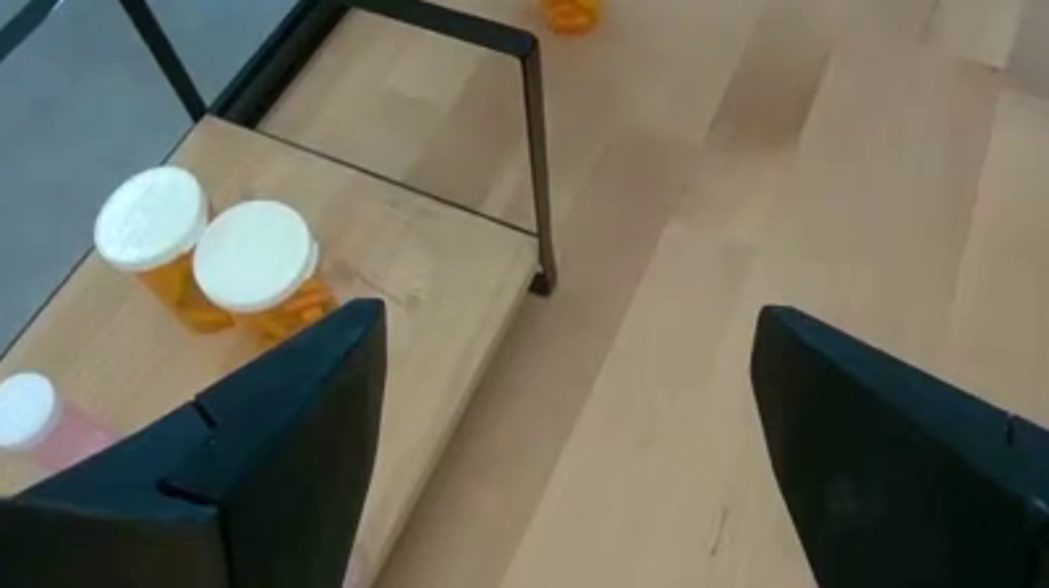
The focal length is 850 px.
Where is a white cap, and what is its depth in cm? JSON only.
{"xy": [260, 254], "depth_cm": 32.0}
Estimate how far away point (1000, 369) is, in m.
0.39
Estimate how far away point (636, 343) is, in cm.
41.0
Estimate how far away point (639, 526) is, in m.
0.36
